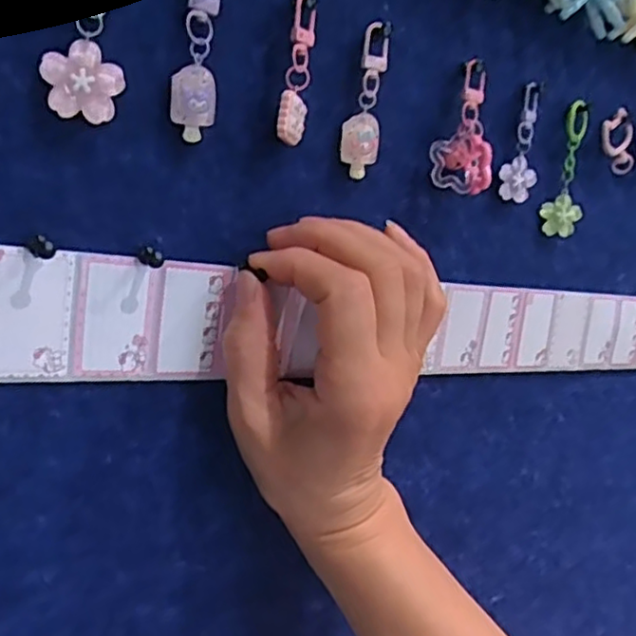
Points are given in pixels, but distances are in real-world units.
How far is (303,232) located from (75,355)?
0.341 ft

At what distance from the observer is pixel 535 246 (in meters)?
0.404

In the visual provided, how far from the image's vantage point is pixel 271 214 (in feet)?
0.985

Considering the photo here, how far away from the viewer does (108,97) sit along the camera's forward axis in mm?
245

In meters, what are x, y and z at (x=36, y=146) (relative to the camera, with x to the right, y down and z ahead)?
(-0.103, -0.063, 0.242)

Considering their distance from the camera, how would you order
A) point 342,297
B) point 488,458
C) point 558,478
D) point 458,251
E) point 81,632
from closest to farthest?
point 342,297 → point 81,632 → point 458,251 → point 488,458 → point 558,478

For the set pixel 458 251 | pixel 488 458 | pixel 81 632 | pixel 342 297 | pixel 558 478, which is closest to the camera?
pixel 342 297

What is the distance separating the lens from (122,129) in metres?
0.257

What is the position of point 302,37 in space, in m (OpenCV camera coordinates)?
(-0.007, -0.118, 0.279)

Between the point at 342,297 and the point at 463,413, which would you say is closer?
the point at 342,297

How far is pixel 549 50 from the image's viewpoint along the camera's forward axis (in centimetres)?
37.5

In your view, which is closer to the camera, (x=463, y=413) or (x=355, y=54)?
(x=355, y=54)

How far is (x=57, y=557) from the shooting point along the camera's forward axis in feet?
0.908

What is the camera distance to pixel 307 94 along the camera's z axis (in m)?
0.300

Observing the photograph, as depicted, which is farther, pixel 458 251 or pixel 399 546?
pixel 458 251

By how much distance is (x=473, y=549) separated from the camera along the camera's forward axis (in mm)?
418

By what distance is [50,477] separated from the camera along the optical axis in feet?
0.881

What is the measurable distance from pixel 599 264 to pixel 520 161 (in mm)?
113

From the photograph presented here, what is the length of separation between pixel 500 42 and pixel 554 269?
5.53 inches

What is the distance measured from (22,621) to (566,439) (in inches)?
13.53

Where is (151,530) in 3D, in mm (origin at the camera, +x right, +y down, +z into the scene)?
(-75, 96, 299)

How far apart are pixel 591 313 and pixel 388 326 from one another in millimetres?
229

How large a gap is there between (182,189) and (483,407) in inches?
9.04
